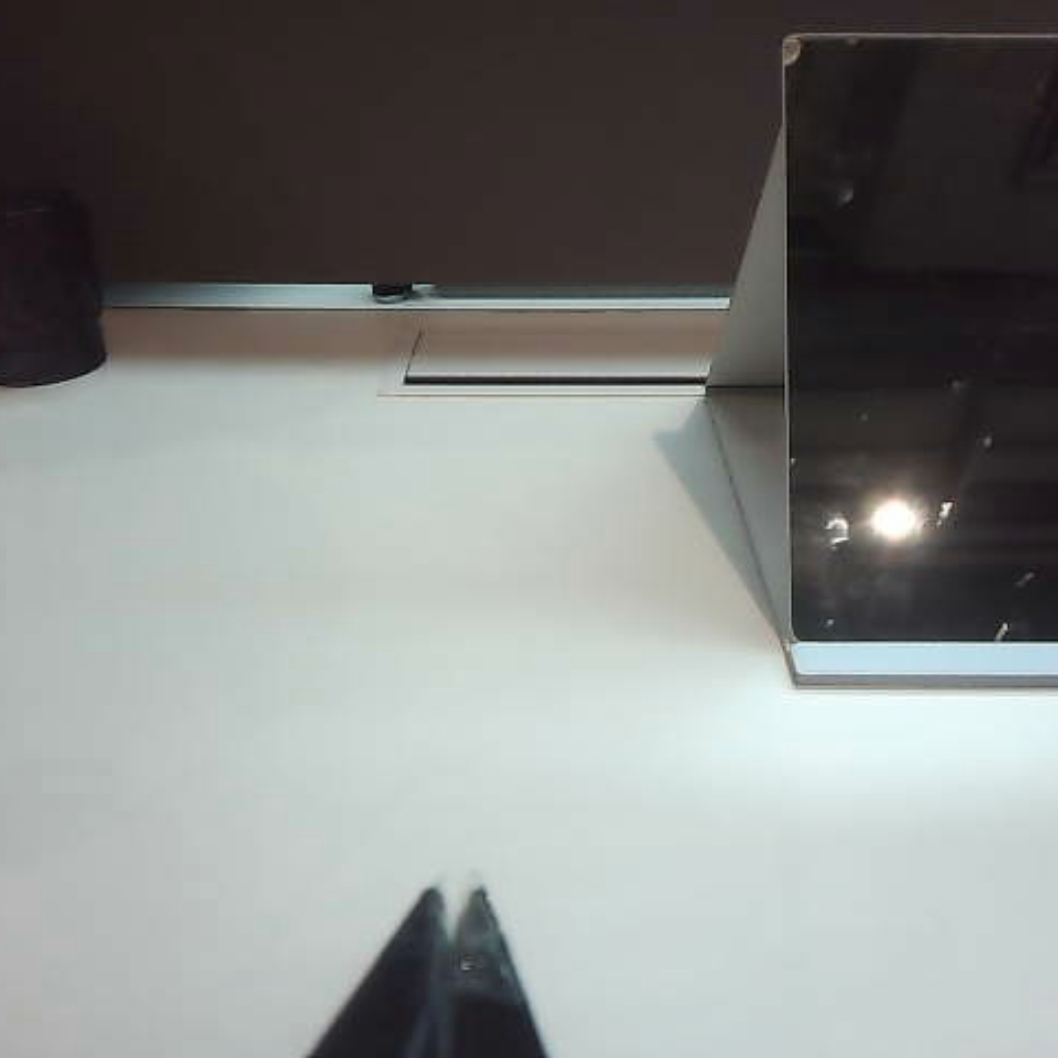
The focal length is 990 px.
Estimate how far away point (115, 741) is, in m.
0.324
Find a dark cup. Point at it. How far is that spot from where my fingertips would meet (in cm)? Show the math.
Where the fingertips would meet: at (464, 921), depth ≈ 21.8 cm
Dark cup: at (18, 254), depth ≈ 53.8 cm
Ahead = object depth − fingertip depth = 53.8 − 21.8 = 32.0 cm
Right of the fingertips ≈ -26.7 cm
Down from the fingertips ≈ -23.4 cm
Distance = √(ahead² + right² + down²) = √(32.0² + (-26.7)² + (-23.4)²) = 47.8 cm
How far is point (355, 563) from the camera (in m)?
0.415
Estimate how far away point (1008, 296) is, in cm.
38.8
